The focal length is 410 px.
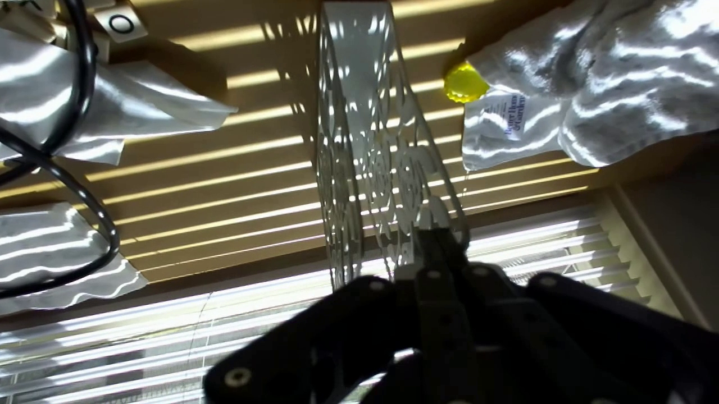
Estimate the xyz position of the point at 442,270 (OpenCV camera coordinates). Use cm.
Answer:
(2.5, 2.0, 12.9)

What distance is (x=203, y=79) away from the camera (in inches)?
10.19

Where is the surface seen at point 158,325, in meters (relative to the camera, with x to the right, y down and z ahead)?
(-0.234, 0.138, 0.471)

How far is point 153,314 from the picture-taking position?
474mm

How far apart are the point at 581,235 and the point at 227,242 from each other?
412 millimetres

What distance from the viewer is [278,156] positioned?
330 mm

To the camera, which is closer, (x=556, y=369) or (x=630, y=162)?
(x=556, y=369)

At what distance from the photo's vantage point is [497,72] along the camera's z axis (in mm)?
273

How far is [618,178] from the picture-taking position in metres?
0.46

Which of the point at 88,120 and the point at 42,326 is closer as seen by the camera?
the point at 88,120

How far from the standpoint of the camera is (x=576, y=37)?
259mm

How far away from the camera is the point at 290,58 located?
0.26m

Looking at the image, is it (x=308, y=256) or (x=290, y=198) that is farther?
(x=308, y=256)

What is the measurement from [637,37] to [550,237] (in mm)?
303

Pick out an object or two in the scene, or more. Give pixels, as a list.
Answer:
- pierced panels (407, 168)

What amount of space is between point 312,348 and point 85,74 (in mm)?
222

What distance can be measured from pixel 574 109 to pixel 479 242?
0.23 metres

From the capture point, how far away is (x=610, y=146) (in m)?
0.32
